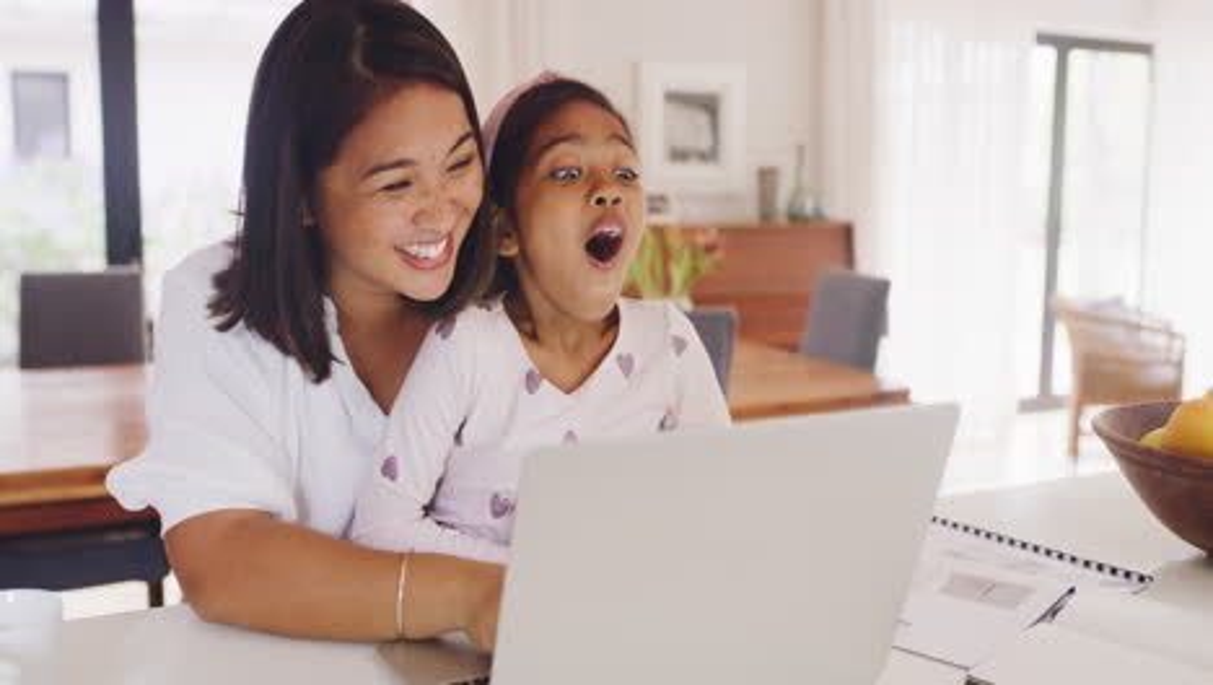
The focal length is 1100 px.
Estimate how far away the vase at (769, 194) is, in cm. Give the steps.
Edge pixels: (768, 165), (768, 222)
Real size ≈ 27.0 cm
Apparent size = 222 - 165 = 57 px
Depth = focal length × real size / apparent size = 1100 × 27.0 / 57 = 521.1 cm
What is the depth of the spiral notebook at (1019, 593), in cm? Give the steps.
Edge pixels: (930, 521), (1150, 582)
Real size ≈ 21.6 cm
Apparent size = √((1150 - 930)² + (582 - 521)²) = 228 px
Depth = focal length × real size / apparent size = 1100 × 21.6 / 228 = 104.2 cm
